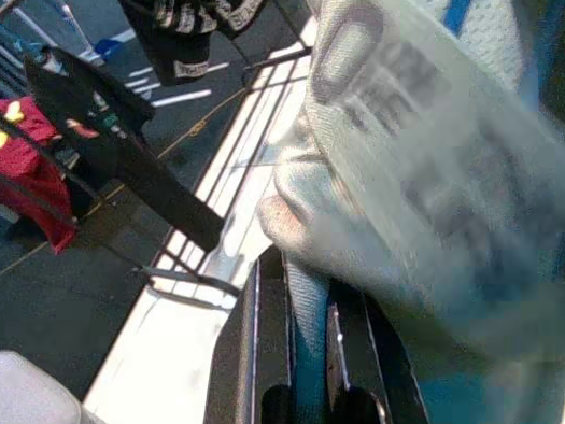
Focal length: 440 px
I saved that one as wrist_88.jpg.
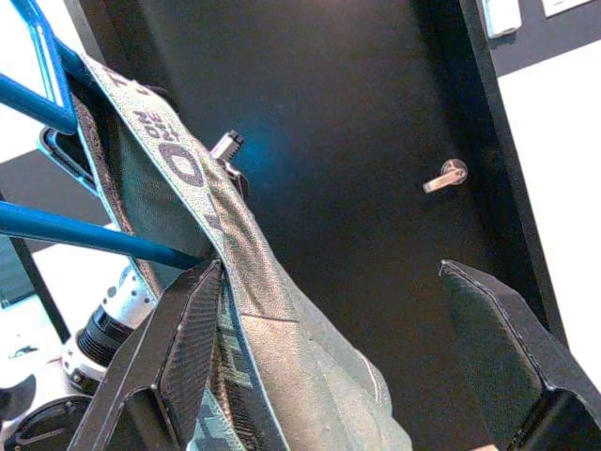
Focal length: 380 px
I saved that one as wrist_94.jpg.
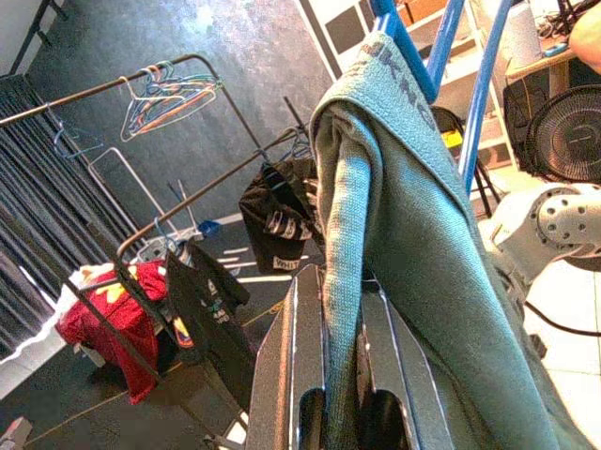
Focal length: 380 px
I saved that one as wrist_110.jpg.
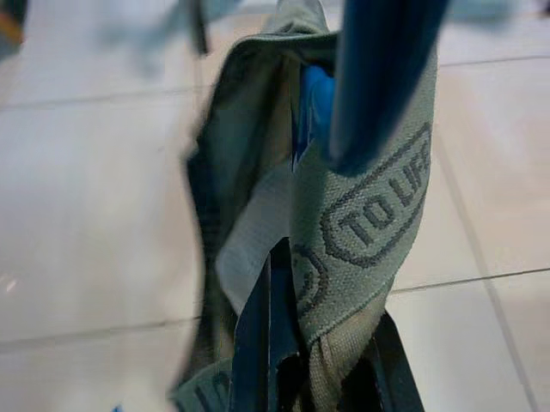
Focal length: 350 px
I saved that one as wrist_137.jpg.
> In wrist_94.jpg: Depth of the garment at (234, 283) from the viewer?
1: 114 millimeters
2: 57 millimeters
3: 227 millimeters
1
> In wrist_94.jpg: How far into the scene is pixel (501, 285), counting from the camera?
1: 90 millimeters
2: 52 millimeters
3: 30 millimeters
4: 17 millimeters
1
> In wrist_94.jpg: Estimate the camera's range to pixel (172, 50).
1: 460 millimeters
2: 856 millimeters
2
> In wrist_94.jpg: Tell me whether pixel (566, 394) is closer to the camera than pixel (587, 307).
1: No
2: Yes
2
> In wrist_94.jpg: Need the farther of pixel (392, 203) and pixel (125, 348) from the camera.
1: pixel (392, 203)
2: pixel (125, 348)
1
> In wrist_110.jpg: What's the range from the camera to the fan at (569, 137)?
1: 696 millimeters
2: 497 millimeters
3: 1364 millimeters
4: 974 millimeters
4
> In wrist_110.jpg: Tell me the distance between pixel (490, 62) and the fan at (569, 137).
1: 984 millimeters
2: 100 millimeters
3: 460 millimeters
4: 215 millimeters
1
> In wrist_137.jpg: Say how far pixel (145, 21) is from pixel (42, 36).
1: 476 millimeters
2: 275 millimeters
2
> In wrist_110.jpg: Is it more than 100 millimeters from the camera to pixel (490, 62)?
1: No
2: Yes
2
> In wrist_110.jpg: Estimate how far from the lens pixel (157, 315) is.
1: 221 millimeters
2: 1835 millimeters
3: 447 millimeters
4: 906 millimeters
4
